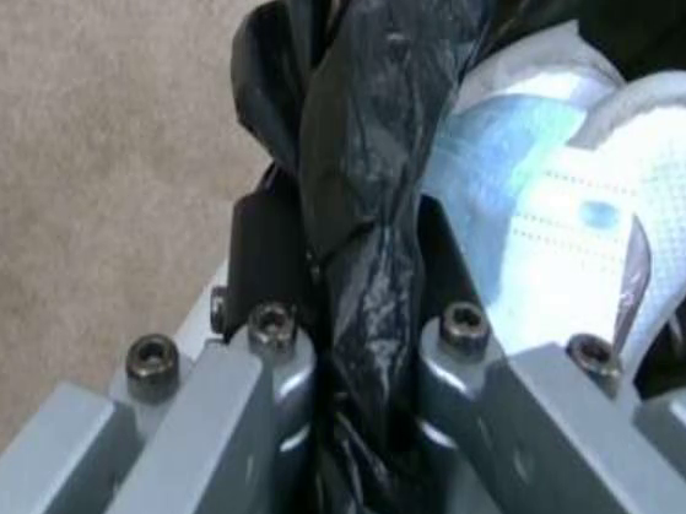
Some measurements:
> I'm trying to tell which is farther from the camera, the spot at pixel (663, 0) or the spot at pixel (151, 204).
spot at pixel (151, 204)
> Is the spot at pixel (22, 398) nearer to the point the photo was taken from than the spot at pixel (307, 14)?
no
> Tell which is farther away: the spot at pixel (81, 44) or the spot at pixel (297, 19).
spot at pixel (81, 44)
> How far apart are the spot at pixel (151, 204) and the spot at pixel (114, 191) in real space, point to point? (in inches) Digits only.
1.4
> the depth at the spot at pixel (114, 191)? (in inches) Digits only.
21.1
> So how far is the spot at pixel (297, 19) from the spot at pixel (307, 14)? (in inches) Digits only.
0.1
